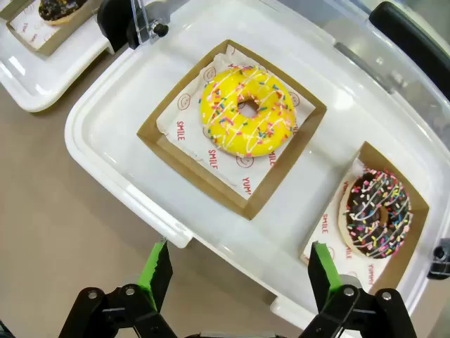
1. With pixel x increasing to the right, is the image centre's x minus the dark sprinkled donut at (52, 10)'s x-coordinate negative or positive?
Positive.
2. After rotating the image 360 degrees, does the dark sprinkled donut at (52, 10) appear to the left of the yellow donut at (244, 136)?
Yes.
